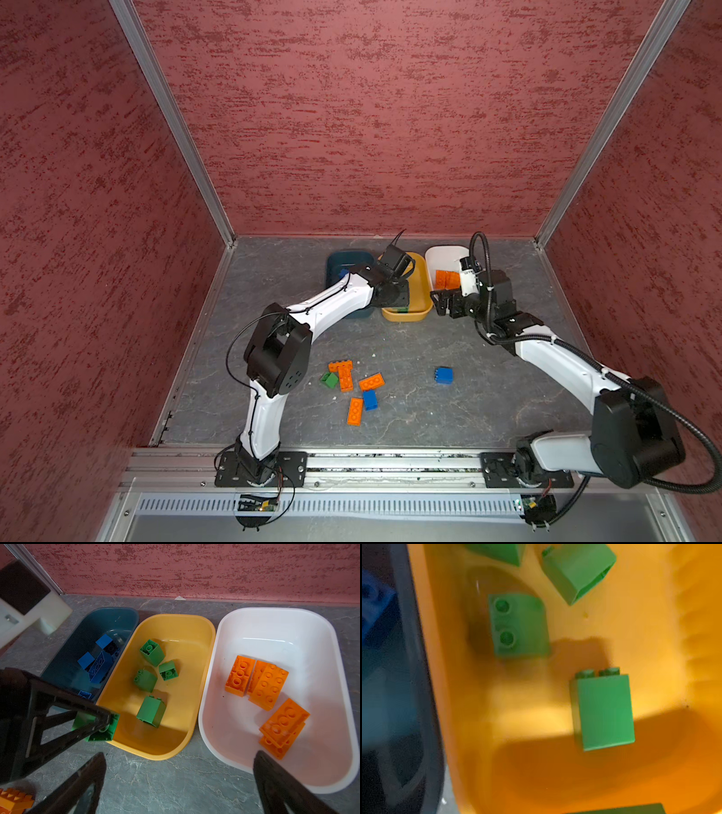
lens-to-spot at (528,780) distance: 18.9 cm
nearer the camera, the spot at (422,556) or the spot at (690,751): the spot at (422,556)
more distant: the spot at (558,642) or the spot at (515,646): the spot at (558,642)
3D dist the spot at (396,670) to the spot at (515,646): 7.1 cm
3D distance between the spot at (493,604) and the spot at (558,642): 5.0 cm
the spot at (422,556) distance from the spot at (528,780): 12.5 cm
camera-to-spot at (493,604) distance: 16.7 cm
